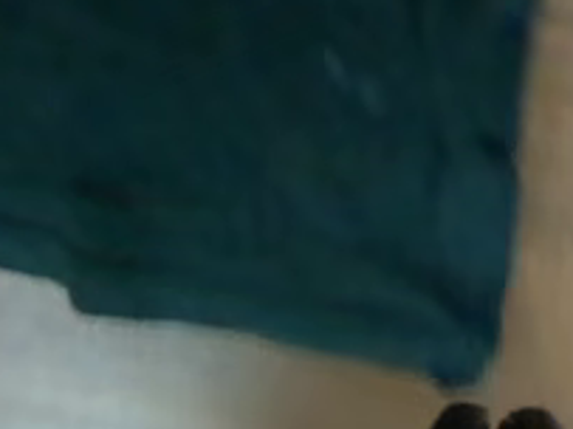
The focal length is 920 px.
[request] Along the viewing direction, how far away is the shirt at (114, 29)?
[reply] Roughly 25.1 centimeters from the viewpoint.
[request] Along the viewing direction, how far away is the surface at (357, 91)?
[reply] Roughly 23.4 centimeters from the viewpoint.
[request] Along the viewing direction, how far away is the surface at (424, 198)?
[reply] Roughly 24.6 centimeters from the viewpoint.
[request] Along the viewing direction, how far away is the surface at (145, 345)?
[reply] Roughly 32.4 centimeters from the viewpoint.
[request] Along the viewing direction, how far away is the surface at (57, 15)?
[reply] Roughly 25.4 centimeters from the viewpoint.
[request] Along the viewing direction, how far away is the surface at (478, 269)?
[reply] Roughly 25.4 centimeters from the viewpoint.
